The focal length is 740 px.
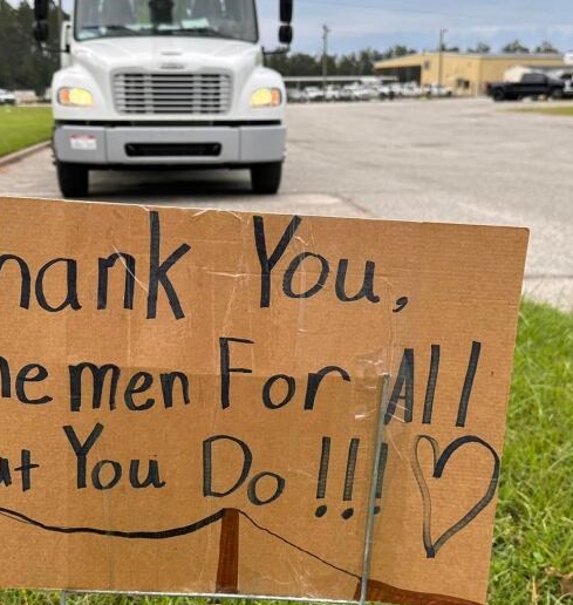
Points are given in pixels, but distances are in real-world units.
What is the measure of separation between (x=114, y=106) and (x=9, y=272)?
639 cm

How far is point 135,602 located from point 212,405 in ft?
2.28

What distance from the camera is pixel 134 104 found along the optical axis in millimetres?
7136

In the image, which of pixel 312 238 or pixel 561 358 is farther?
pixel 561 358

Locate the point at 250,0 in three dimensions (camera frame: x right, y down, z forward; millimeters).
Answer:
(-408, -3436, 8145)

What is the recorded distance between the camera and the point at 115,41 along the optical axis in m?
7.52

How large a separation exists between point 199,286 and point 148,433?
0.27 m

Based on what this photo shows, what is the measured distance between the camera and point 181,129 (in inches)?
284

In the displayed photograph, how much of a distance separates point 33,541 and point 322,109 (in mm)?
44074

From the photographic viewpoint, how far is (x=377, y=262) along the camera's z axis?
1.15m

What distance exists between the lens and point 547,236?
18.9 ft

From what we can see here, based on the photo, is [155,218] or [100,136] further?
[100,136]

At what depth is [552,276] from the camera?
4.60 meters

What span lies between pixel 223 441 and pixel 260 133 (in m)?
6.39

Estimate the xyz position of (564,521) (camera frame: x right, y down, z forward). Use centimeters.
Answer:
(69, 54, 195)

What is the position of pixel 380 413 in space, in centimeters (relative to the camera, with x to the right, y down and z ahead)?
(15, 17, 121)

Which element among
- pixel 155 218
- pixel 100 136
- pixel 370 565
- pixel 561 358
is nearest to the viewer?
pixel 155 218

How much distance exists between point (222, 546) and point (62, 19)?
30.5 ft

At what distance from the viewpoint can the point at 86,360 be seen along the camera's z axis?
117 cm

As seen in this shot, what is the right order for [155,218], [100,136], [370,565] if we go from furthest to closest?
[100,136]
[370,565]
[155,218]

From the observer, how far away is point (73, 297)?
114 cm

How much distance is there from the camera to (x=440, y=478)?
127cm
